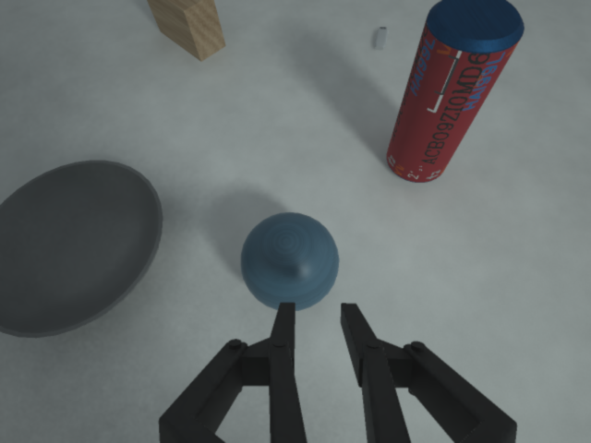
Prompt: Quick one: depth of the bowl seen at column 75, row 245?
Response: The bowl seen at column 75, row 245 sits about 281 millimetres away.

Prompt: Quick one: depth of the block seen at column 190, row 25?
Response: The block seen at column 190, row 25 sits about 350 millimetres away.

Prompt: Quick one: depth of the can seen at column 450, row 82?
Response: The can seen at column 450, row 82 sits about 200 millimetres away.

